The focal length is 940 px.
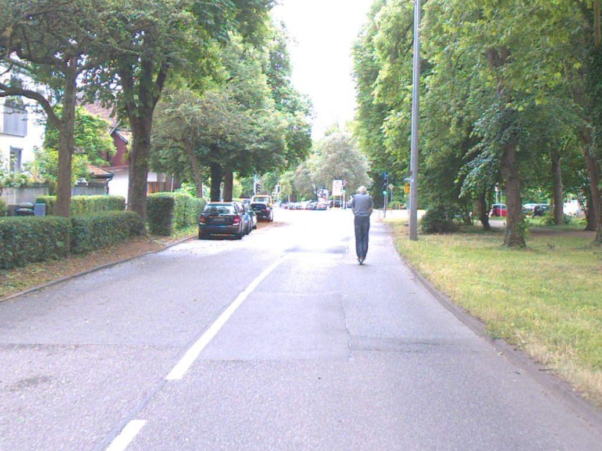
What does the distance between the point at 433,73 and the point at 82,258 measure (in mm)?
23720

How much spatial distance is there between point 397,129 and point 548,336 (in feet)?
103

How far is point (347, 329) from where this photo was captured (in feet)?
38.3

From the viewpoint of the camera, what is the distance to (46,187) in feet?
126

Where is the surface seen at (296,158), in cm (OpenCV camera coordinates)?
(-32, -453, 6677)

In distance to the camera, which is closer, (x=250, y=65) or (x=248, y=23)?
(x=248, y=23)

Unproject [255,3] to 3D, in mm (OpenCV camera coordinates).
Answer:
(-1543, -7277, 32139)

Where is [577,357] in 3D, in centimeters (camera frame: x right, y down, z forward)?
(266, 121, 899)

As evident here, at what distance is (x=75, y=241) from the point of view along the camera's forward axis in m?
22.1

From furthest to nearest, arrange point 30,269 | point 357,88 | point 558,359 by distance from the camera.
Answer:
point 357,88 > point 30,269 > point 558,359

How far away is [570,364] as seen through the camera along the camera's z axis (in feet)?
27.4

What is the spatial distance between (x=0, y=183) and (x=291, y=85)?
3728cm

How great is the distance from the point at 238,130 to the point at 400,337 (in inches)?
1552

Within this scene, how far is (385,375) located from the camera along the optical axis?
8.44 m

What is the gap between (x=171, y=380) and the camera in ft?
26.8

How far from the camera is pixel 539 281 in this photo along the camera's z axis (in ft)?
57.0

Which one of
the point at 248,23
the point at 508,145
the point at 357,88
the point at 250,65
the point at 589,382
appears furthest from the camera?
the point at 250,65

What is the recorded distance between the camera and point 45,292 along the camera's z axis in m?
15.8

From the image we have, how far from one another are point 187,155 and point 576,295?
125ft

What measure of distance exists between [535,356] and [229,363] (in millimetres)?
2968

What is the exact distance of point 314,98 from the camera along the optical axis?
69.2 m

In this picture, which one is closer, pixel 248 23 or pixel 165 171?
pixel 248 23
